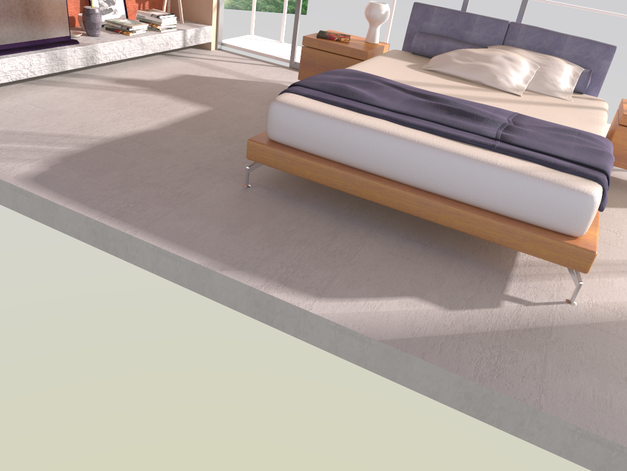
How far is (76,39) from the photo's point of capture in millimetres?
4772

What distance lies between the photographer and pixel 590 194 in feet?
8.38

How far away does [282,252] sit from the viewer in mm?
2769

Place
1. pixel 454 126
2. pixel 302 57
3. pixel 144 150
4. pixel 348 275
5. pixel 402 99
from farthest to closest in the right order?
pixel 302 57 > pixel 144 150 > pixel 402 99 > pixel 454 126 > pixel 348 275

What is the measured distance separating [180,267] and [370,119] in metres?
1.30

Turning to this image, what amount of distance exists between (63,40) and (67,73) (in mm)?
335

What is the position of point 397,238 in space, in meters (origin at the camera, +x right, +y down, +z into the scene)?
(0.47, 0.02, 3.06)

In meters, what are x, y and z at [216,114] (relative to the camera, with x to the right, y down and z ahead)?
(-0.79, -0.98, 4.40)

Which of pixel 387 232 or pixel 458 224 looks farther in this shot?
pixel 387 232

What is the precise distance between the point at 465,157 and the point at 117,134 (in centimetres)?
239

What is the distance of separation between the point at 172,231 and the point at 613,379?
2.15 metres

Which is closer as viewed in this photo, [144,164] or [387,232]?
[387,232]

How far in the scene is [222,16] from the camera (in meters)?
6.17

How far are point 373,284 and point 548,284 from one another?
3.19ft

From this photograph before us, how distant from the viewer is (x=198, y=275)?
2.62 metres

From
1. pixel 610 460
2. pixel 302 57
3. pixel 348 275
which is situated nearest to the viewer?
pixel 610 460

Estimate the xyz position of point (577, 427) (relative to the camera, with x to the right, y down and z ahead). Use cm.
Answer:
(99, 72, 202)

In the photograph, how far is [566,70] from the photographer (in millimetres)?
4186

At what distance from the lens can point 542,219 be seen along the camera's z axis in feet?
8.77

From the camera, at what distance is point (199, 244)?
8.96 feet

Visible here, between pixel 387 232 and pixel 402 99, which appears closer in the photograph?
pixel 387 232

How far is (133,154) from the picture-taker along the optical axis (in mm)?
3534

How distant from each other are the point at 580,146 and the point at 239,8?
2202 centimetres
